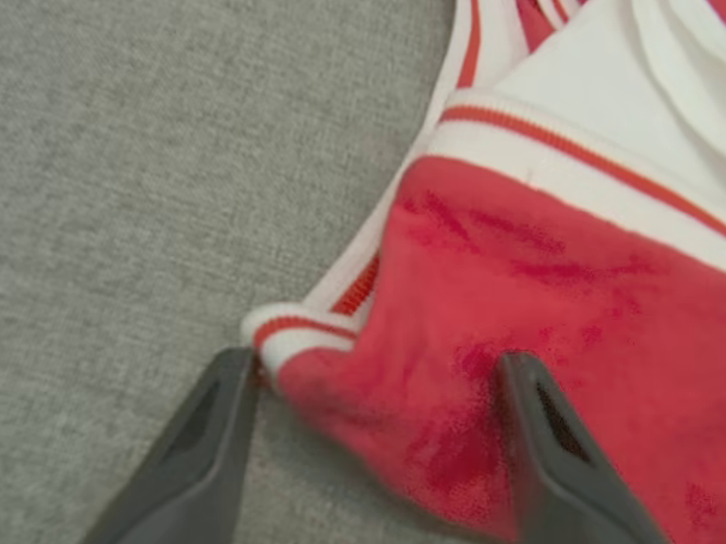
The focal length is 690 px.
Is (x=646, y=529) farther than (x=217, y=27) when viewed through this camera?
No

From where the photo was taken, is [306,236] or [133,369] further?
[306,236]

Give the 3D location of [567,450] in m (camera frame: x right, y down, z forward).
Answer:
(0.026, 0.023, 0.086)

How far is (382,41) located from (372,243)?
0.189 feet

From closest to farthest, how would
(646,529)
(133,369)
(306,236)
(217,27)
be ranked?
(646,529) < (133,369) < (306,236) < (217,27)

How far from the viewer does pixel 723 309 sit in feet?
0.403

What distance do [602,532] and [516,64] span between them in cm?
11.5

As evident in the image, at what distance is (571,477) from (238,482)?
41mm

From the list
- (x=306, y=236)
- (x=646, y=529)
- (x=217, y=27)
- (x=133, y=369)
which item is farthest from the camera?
(x=217, y=27)

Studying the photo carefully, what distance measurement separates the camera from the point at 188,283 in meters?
0.110

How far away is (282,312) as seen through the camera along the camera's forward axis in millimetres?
106

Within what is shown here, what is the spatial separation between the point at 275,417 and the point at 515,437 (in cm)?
3.6

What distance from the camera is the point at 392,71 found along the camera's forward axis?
0.495 feet

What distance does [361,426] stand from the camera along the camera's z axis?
96 millimetres

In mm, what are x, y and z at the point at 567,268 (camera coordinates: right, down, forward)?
(36, 0, 121)

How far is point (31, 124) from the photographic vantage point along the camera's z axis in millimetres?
117

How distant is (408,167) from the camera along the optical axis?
0.408 feet

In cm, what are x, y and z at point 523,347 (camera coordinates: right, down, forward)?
(2.6, 1.3, 11.3)

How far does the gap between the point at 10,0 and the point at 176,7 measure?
0.100 feet

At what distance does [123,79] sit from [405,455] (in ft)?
0.278

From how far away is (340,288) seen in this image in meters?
0.114

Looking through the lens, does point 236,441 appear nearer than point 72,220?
Yes

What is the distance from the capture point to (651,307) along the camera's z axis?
0.397 feet
